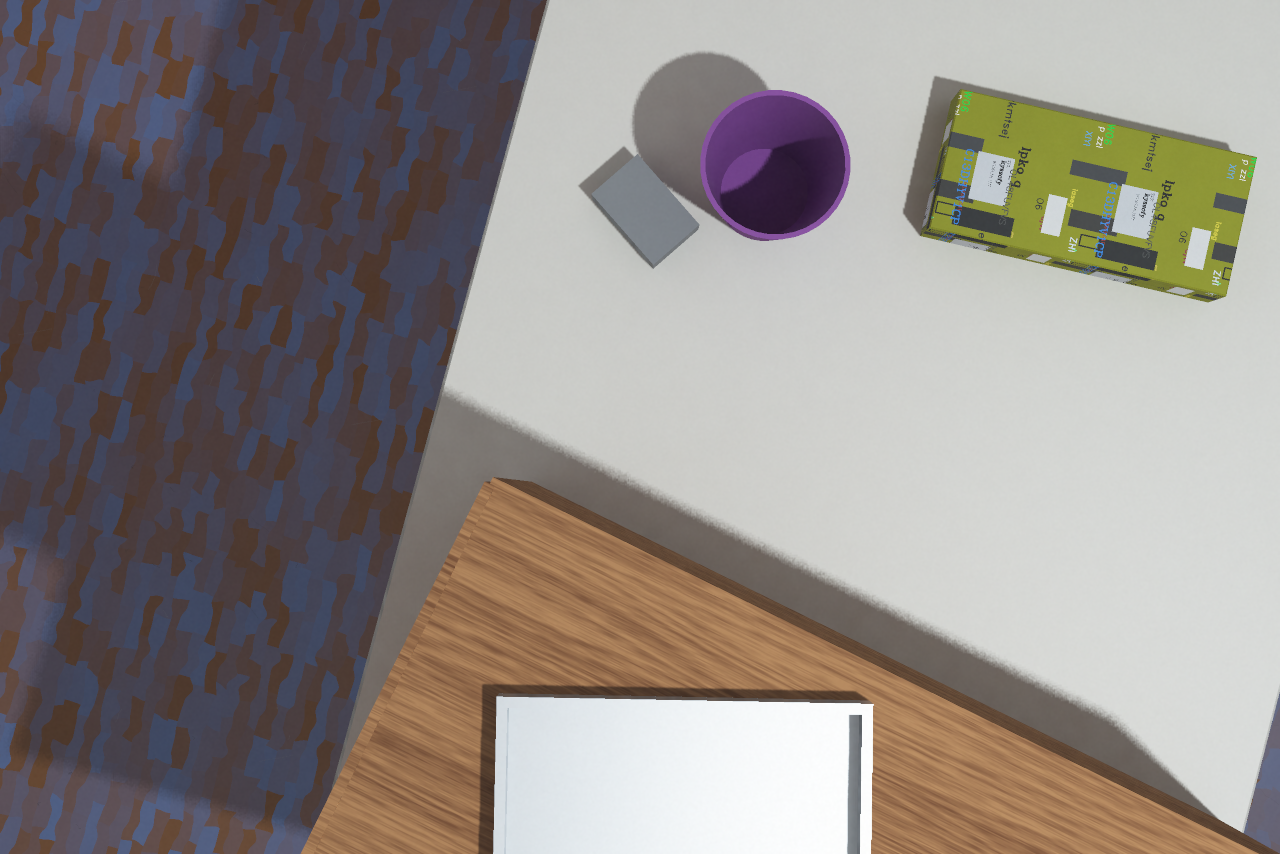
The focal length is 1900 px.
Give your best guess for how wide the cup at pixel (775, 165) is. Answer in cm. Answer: 8.6 cm
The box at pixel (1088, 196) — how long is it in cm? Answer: 18.7 cm
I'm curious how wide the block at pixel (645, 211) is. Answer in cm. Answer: 3.9 cm
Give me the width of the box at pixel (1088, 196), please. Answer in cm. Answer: 9.2 cm
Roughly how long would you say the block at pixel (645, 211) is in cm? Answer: 5.9 cm
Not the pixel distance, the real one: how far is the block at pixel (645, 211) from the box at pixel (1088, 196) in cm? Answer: 26.9 cm
